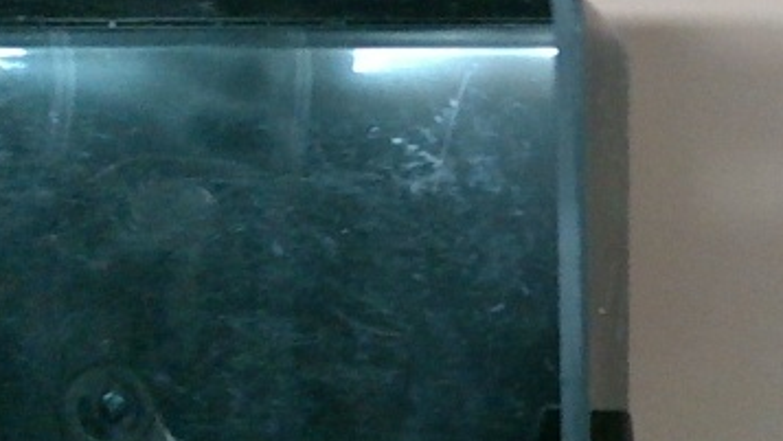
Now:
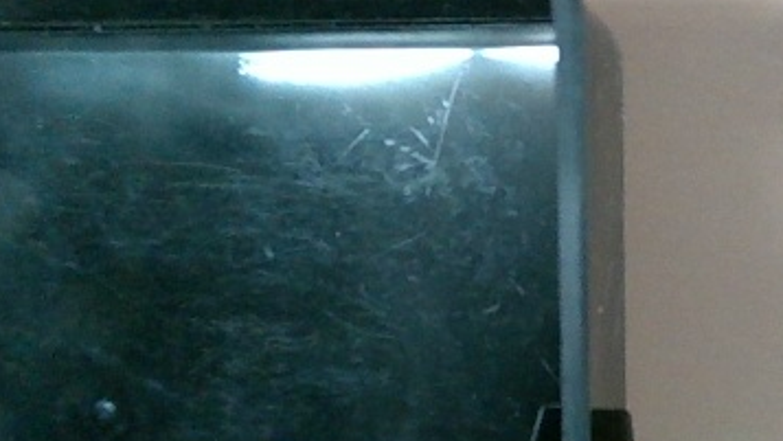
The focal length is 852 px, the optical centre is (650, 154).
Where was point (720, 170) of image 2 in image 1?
out of view
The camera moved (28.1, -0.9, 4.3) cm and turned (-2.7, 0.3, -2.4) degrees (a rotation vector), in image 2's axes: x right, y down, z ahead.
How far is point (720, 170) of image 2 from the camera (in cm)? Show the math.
Match in image 1: out of view, so can't triangulate
Depth ≈ 24.6 cm
